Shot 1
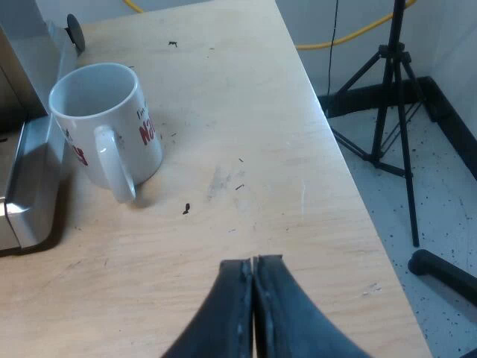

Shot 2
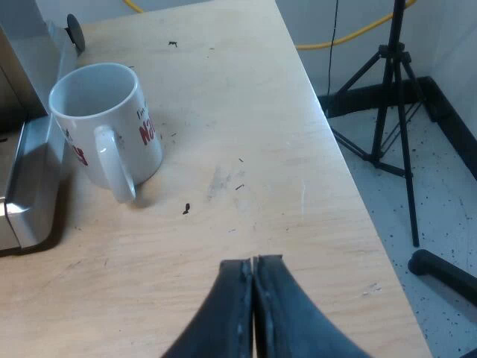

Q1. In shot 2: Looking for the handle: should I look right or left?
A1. left

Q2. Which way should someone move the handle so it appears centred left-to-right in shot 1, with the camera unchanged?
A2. right

